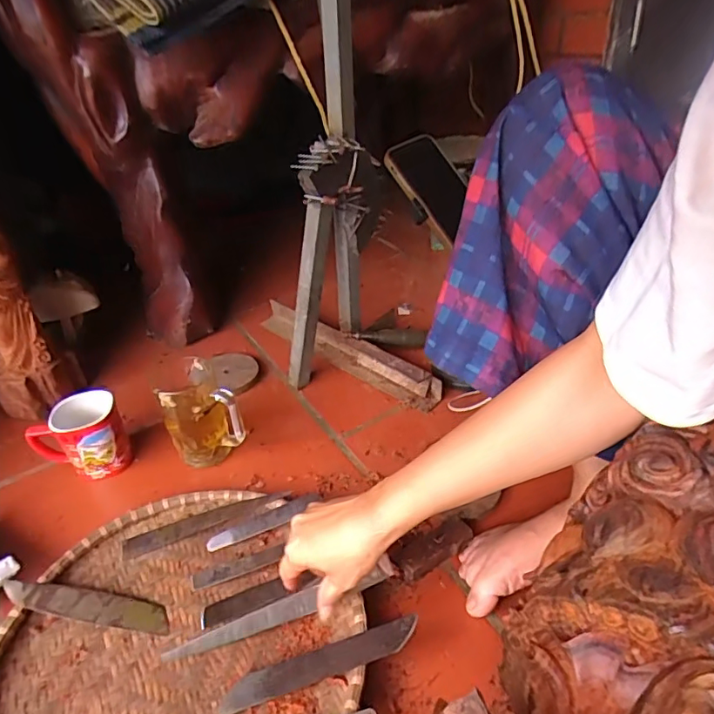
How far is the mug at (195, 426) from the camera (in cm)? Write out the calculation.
Opposite edges: (191, 385), (216, 465)
Actual size: about 10.4 cm
Apparent size = sqrt((216 - 191)^2 + (465 - 385)^2) = 84 px
Focal length: about 520 px
Depth = focal length * actual size / apparent size = 520 * 10.4 / 84 = 64.4 cm
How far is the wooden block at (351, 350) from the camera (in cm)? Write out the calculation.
Opposite edges: (270, 314), (441, 400)
Actual size: about 29.4 cm
Apparent size = sqrt((441 - 270)^2 + (400 - 314)^2) = 191 px
Depth = focal length * actual size / apparent size = 520 * 29.4 / 191 = 80.0 cm
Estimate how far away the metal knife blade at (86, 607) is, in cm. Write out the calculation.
Opposite edges: (3, 589), (168, 621)
Actual size: about 16.5 cm
Apparent size = sqrt((168 - 3)^2 + (621 - 589)^2) = 168 px
Depth = focal length * actual size / apparent size = 520 * 16.5 / 168 = 51.1 cm
